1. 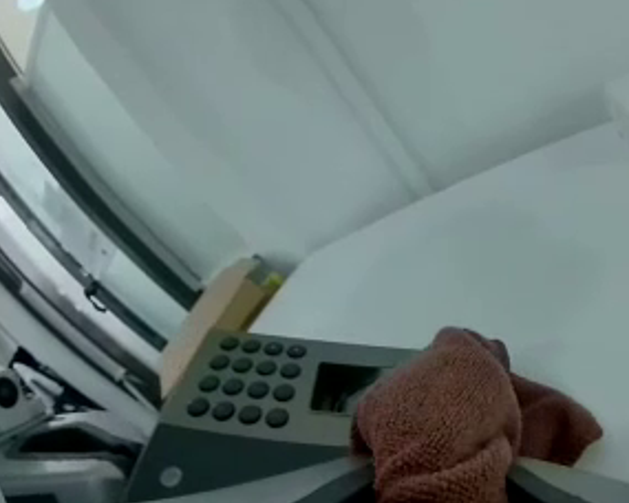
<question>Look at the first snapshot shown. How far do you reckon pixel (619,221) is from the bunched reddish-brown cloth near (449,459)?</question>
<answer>approximately 20.7cm</answer>
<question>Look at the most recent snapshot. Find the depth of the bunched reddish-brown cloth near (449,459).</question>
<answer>approximately 6.8cm</answer>
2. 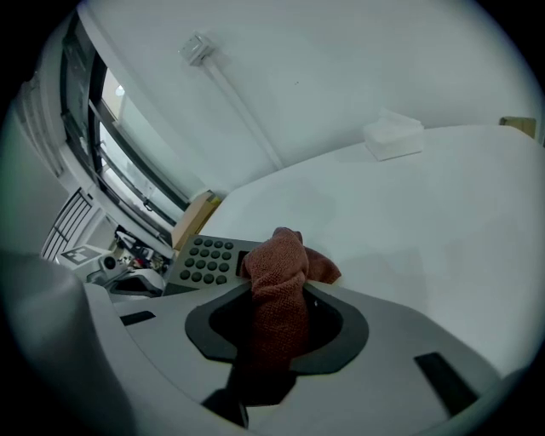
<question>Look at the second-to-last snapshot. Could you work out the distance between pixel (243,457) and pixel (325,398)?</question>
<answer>approximately 4.7cm</answer>
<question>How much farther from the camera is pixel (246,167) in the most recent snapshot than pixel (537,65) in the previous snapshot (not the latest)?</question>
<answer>15.9cm</answer>
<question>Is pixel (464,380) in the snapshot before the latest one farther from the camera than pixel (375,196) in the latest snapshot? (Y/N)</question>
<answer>N</answer>
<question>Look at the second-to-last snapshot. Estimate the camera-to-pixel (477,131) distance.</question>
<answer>approximately 40.9cm</answer>
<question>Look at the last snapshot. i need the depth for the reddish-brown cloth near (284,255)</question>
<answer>approximately 9.4cm</answer>
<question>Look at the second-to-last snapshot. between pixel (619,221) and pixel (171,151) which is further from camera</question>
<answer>pixel (171,151)</answer>
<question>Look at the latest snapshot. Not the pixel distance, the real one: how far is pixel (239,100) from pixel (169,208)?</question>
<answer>approximately 176.2cm</answer>
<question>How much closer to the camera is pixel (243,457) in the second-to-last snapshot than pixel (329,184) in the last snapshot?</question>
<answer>10.6cm</answer>
